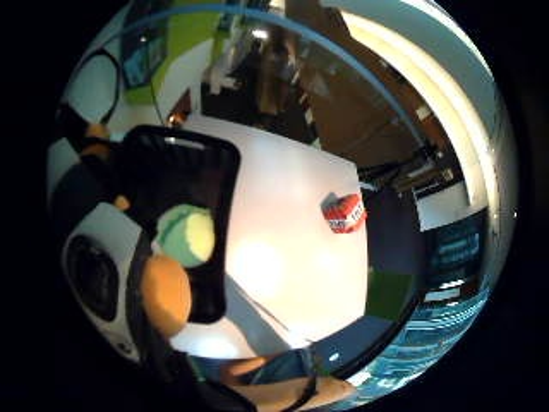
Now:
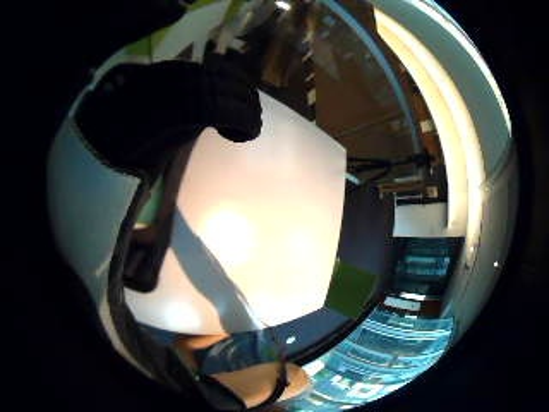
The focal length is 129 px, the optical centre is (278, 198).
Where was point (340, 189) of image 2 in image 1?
[358, 201]
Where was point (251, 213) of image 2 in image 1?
[279, 241]
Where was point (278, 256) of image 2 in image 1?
[309, 276]
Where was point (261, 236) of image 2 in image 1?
[291, 259]
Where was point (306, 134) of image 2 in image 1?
[311, 159]
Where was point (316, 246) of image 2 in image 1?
[343, 260]
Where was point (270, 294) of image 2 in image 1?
[306, 312]
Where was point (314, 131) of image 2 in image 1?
[319, 153]
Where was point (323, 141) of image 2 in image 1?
[330, 162]
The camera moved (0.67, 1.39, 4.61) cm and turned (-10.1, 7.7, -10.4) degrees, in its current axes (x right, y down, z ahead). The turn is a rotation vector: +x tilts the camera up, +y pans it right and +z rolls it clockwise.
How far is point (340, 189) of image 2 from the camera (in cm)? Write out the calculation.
Match in image 1: (358, 201)
Lens distortion: too large to triangulate
Depth ≈ 50.9 cm
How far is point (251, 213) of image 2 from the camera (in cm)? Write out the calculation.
Match in image 1: (279, 241)
Lens distortion: small
Corrected for the turn = (279, 241) rotated by (10.1, -7.7, 10.4) degrees = (256, 215)
Shift in x = 256 − 251 = 5 px, too small to triangulate
Depth ≈ 33.8 cm
